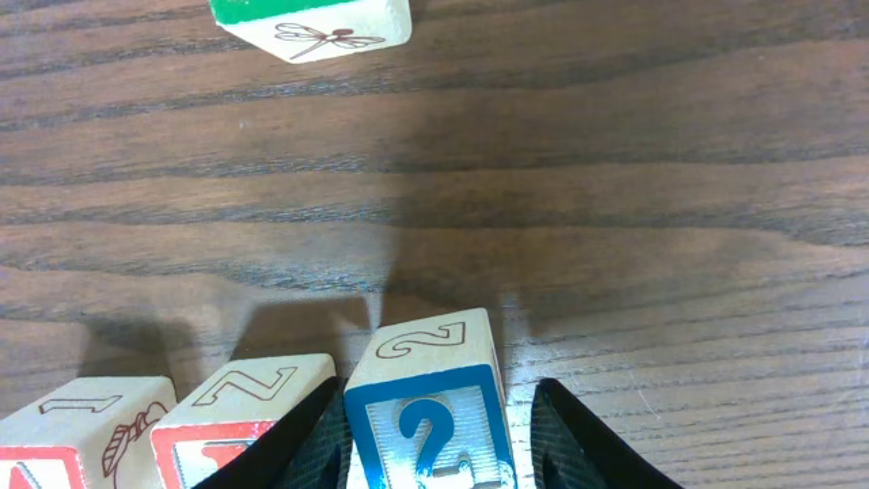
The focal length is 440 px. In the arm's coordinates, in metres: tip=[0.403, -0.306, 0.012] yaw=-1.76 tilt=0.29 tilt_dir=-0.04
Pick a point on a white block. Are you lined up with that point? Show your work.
White block: at (315, 29)
Going straight down, the gripper lands at: (434, 401)
Gap right in the picture ≈ -0.022 m
Gap up in the picture ≈ 0.074 m
Picture right, in the arm's axes = (cos(yaw), sin(yaw)) = (cos(-1.76), sin(-1.76)) = (-0.188, -0.982)
Picture up, in the arm's axes = (-sin(yaw), cos(yaw)) = (0.982, -0.188)
Move = gap right * picture right + gap up * picture up = -0.022 * (-0.188, -0.982) + 0.074 * (0.982, -0.188) = (0.077, 0.008) m
Target = tip + move = (0.403, -0.306) + (0.077, 0.008) = (0.480, -0.298) m
Length of the move = sqrt(0.077^2 + 0.008^2) = 0.077 m
Lined up (within 0.02 m)? 0.077 >= 0.02, so no
